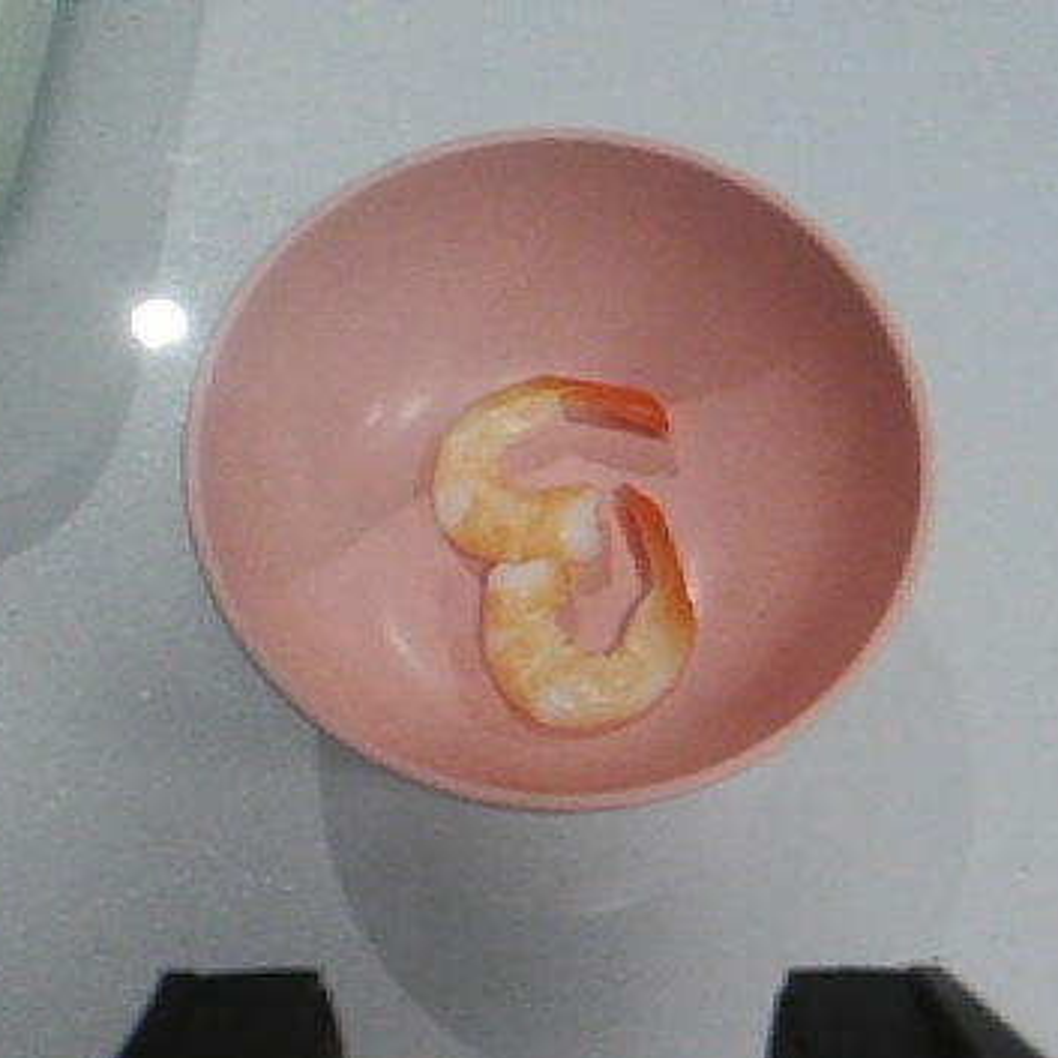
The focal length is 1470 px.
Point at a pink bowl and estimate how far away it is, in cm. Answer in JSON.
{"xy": [487, 262], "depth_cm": 30.4}
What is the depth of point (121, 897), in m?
0.300
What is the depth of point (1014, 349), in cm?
34.6
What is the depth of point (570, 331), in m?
0.317
